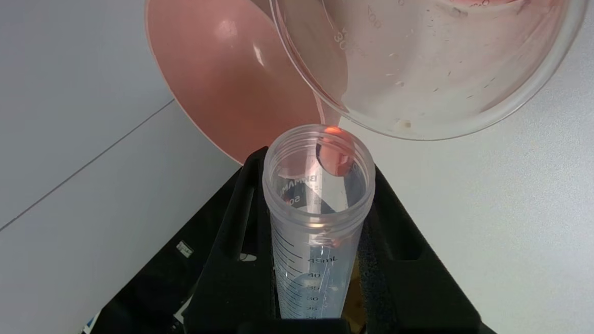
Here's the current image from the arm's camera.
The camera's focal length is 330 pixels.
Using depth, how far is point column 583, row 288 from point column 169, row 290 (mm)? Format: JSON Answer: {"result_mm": 1108}
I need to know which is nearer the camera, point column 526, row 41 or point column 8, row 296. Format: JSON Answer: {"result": "point column 526, row 41"}
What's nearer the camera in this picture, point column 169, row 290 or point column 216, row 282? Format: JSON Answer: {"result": "point column 216, row 282"}
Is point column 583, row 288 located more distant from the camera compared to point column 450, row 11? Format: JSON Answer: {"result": true}
